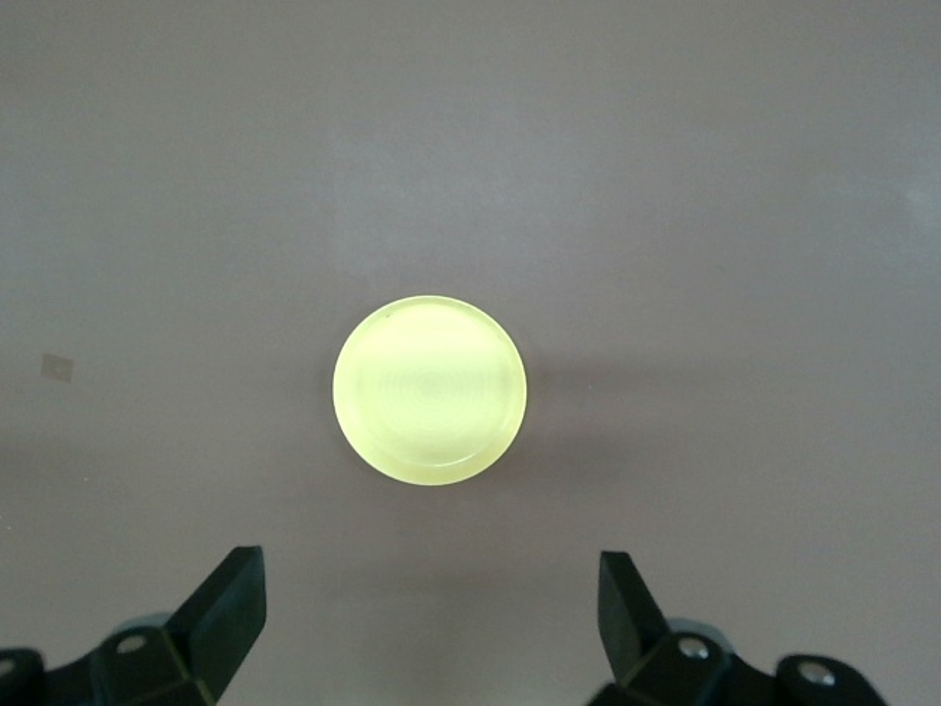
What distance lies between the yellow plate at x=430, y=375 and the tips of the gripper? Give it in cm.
My estimate: 39.7 cm.

